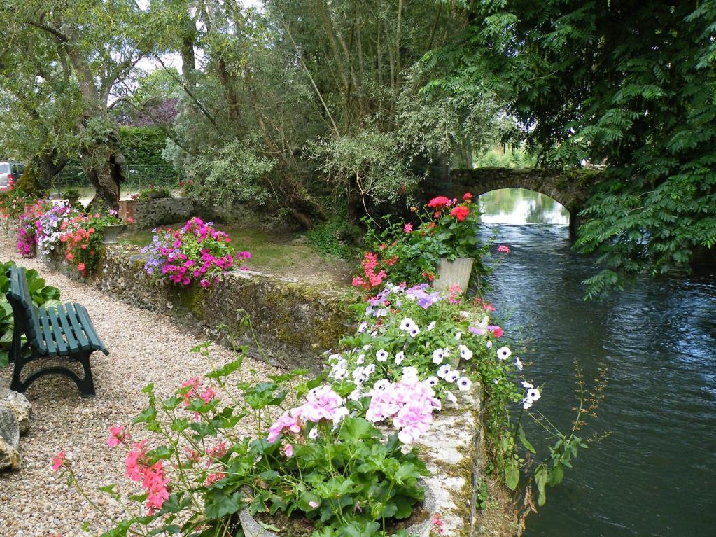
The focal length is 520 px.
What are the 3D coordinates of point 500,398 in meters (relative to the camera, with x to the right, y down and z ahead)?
(0.97, 0.88, 3.51)

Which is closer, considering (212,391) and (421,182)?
(212,391)

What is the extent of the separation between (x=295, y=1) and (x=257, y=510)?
12.2 meters

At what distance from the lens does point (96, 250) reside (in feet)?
25.2

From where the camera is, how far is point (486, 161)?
1616 inches

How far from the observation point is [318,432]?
1.79 meters

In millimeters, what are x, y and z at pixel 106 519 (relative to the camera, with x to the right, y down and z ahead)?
(-1365, 1362, 2804)

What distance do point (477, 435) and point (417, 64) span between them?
7595 mm

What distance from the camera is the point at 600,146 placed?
281 inches

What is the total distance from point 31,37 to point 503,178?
1413cm

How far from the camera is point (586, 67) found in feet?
25.9

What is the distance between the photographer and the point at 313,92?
38.8 feet

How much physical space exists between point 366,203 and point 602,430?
8.49 m

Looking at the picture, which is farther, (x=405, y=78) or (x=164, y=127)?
(x=164, y=127)

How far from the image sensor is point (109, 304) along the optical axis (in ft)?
22.3

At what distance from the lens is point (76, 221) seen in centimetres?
794

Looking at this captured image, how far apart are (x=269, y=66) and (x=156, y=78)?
239 centimetres

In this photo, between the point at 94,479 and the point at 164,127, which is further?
the point at 164,127

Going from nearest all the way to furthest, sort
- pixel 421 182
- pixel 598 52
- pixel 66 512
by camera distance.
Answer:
pixel 66 512 → pixel 598 52 → pixel 421 182

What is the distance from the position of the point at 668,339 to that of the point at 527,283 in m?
3.82

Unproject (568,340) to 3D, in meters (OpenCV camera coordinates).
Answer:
(3.43, 1.17, 8.40)

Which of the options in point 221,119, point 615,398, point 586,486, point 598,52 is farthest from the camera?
point 221,119

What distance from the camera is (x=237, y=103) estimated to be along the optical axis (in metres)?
12.0
